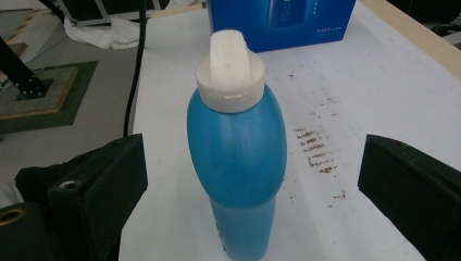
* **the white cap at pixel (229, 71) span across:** 3.2 centimeters
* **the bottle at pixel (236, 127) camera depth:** 10.9 centimeters
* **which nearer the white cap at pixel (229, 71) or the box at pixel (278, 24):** The white cap
